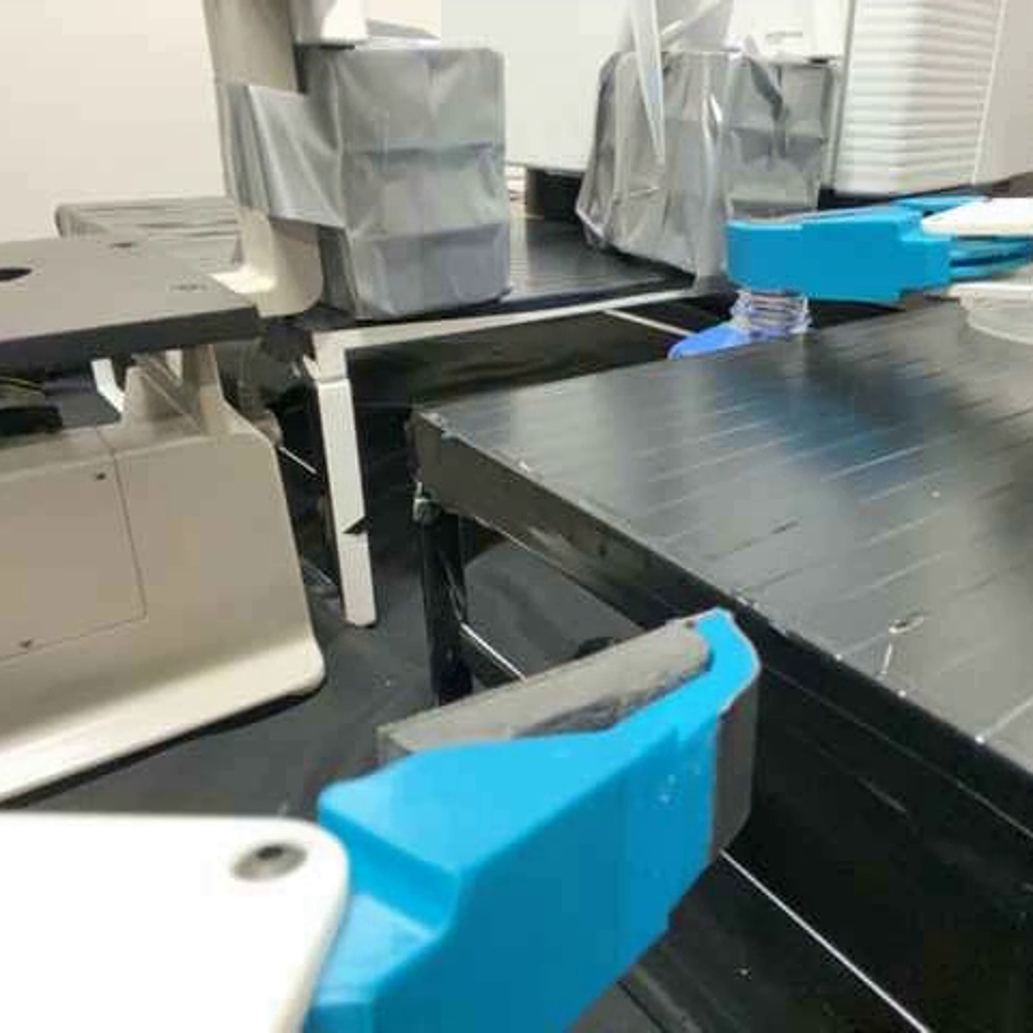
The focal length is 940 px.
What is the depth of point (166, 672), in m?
0.401
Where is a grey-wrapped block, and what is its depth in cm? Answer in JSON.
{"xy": [750, 119], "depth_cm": 48.8}
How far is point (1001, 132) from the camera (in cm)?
64.4
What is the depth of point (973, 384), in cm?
35.4
